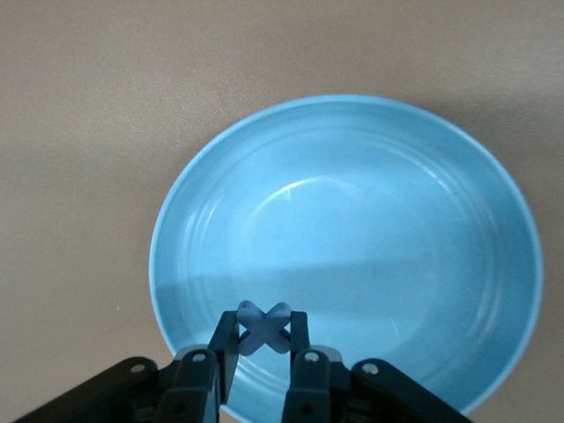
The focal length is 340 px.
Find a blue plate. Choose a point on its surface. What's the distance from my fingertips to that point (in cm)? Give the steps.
Where the fingertips would meet: pixel (263, 344), depth ≈ 16.4 cm
Blue plate: pixel (355, 211), depth ≈ 18.7 cm
Forward = object depth − fingertip depth = 18.7 − 16.4 = 2.3 cm
Right of the fingertips ≈ 4.9 cm
Down from the fingertips ≈ -6.5 cm
Total distance = √(forward² + right² + down²) = √(2.3² + 4.9² + (-6.5)²) = 8.5 cm
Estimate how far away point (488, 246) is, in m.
0.176
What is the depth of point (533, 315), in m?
0.166
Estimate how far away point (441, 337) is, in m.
0.195
